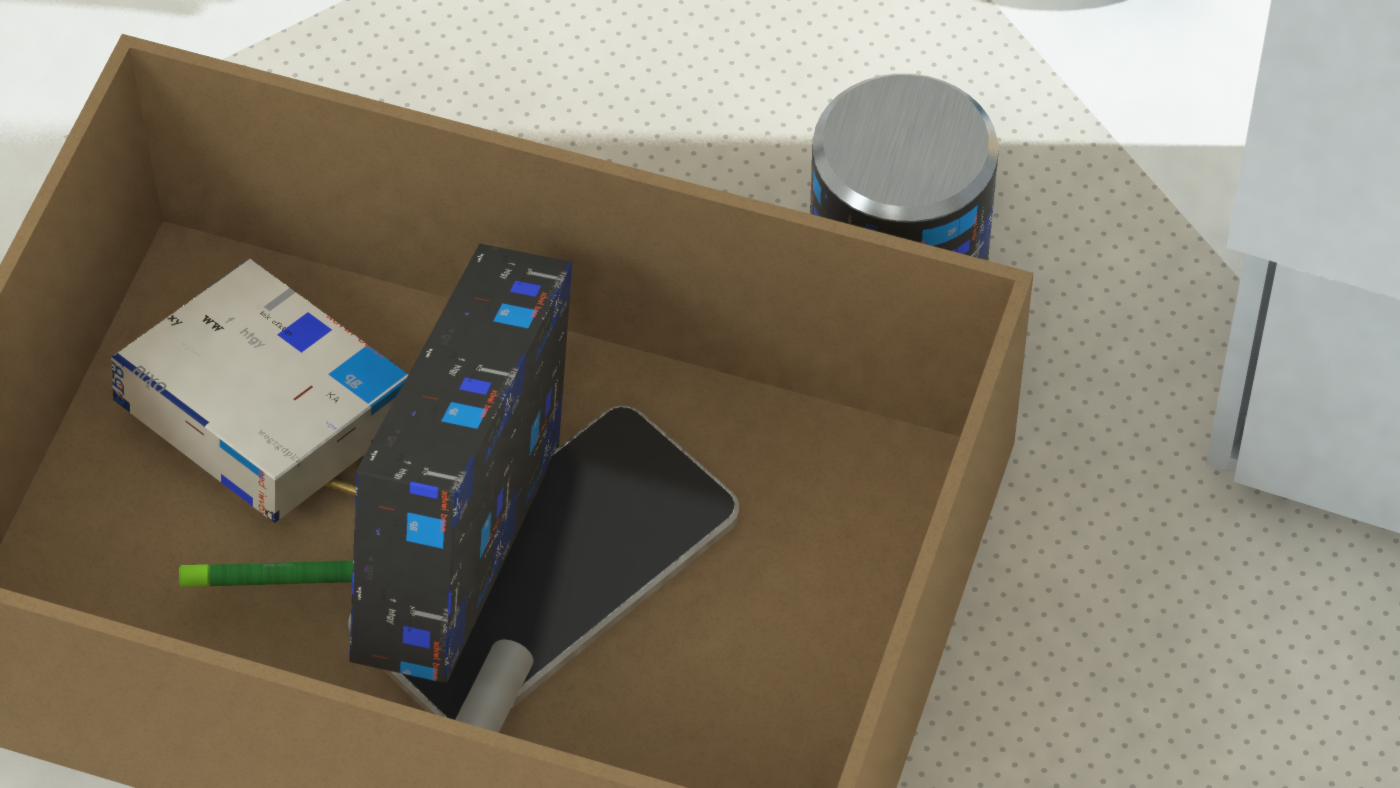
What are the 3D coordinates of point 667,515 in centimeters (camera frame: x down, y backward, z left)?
(4.9, -160.5, 1.3)

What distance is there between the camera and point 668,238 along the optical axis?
1.588 m

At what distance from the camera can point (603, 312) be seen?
5.400ft

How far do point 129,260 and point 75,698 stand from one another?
239 millimetres

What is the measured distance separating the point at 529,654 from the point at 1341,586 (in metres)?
0.327

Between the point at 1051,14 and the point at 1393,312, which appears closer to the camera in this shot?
the point at 1393,312

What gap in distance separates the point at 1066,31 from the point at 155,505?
456 millimetres

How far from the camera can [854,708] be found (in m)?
1.564

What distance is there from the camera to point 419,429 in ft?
4.860

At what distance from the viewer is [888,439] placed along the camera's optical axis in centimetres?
163.5

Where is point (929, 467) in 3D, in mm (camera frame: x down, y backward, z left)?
(30, -1627, -94)

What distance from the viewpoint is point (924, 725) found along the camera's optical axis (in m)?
1.563

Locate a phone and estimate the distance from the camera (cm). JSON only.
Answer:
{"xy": [589, 550], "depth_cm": 159.6}

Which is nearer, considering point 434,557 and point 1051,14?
point 434,557

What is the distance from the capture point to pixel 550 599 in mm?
1583

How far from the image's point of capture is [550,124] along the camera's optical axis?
173.0 cm

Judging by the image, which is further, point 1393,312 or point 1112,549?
point 1112,549

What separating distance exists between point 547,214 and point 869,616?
206 millimetres
